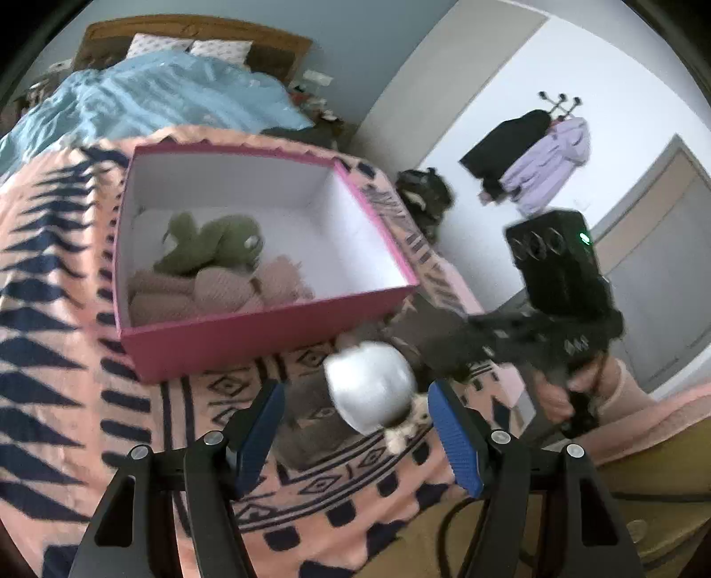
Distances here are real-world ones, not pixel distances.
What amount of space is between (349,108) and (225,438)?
2603 millimetres

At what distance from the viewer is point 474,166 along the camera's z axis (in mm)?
1419

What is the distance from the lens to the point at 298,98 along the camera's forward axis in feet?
5.307

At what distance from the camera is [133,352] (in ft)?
0.460

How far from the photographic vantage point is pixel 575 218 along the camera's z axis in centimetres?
13.7

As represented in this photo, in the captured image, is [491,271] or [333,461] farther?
[491,271]

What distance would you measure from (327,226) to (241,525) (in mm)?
404

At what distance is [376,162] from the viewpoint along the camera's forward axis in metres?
2.064

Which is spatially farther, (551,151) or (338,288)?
(551,151)

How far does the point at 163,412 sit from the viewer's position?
188 millimetres

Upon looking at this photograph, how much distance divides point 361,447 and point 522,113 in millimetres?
1900

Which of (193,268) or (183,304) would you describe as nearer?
(183,304)

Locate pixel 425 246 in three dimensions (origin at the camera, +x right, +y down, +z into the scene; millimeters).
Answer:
(156, -152, 596)

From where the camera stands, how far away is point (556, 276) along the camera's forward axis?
6.22 inches

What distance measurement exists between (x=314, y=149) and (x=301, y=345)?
1.703 feet

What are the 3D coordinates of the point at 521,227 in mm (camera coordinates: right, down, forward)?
(125, -65, 174)

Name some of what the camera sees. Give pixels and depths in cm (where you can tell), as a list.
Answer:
- coat rack (564,98)
- blue duvet (156,94)
- dark bag (422,196): 157.6 cm
- green plush (209,245): 24.9 cm
- pink box (249,338): 21.7 cm

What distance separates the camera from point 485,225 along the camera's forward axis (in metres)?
1.503
